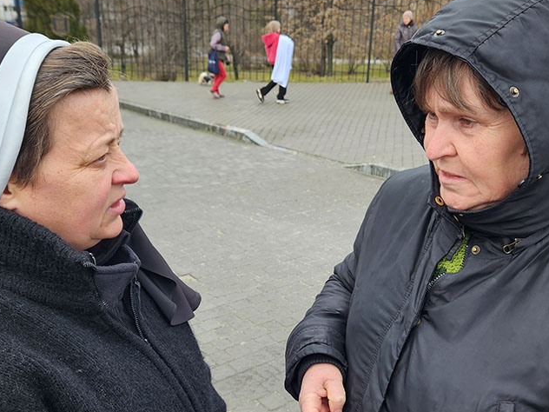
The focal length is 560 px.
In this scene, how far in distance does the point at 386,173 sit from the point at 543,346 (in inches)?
271

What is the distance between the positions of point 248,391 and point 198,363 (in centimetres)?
203

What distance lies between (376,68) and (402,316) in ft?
76.9

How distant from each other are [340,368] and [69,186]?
33.8 inches

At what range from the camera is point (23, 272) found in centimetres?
109

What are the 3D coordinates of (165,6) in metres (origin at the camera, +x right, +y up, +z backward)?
(-4.39, 7.99, -23.20)

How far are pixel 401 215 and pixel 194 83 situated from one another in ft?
58.9

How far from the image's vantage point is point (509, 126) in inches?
49.6

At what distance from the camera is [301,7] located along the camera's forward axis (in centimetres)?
2362

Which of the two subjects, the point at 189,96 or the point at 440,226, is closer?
the point at 440,226

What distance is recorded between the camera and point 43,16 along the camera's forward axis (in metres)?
22.8

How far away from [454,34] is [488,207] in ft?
1.25

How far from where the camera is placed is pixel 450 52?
1200 mm

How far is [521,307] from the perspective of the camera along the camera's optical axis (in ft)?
4.00

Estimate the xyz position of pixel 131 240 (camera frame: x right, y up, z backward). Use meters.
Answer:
(-0.40, -0.10, -1.57)

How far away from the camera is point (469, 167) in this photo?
131cm

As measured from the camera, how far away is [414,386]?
129 cm

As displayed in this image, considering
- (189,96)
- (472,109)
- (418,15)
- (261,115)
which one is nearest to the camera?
(472,109)

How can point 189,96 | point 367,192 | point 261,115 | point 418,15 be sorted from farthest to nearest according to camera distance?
point 418,15
point 189,96
point 261,115
point 367,192

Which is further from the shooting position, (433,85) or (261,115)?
(261,115)

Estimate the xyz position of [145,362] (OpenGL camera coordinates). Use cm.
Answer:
(-30, -36, -128)

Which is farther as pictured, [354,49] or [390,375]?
[354,49]

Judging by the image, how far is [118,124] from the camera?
1349mm
